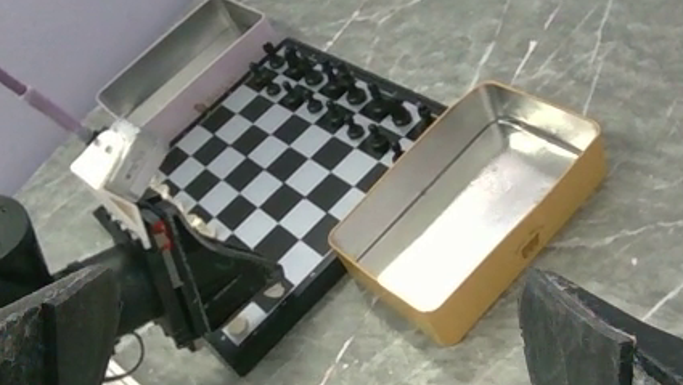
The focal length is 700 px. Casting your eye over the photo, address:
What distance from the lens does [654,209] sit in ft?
1.615

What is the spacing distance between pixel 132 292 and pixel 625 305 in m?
0.320

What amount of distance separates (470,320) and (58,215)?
0.490m

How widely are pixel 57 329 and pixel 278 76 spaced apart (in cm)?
63.0

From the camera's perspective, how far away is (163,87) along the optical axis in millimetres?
836

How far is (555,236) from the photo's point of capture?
1.670 feet

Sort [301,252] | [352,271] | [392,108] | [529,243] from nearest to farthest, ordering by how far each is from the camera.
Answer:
[529,243]
[352,271]
[301,252]
[392,108]

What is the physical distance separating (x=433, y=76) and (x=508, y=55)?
0.073 m

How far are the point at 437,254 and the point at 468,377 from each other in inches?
4.06

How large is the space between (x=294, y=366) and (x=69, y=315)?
0.414m

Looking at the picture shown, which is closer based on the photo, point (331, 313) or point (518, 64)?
point (331, 313)

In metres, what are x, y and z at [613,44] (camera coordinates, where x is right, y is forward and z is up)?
(0.236, 0.606, 0.129)

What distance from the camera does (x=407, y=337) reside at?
19.83 inches

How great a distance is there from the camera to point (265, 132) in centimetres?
68.2

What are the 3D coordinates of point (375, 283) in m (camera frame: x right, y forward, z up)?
(0.024, 0.491, -0.064)

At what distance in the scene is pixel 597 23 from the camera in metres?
0.629

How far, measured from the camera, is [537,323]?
136 mm

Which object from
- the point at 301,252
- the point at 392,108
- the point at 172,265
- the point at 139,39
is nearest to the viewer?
the point at 172,265

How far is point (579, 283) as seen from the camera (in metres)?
0.479

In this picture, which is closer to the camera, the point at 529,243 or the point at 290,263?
the point at 529,243

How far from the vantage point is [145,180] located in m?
0.422

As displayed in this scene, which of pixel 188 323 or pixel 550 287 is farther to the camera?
pixel 188 323

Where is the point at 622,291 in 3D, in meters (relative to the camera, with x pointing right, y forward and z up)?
(0.188, 0.464, -0.066)
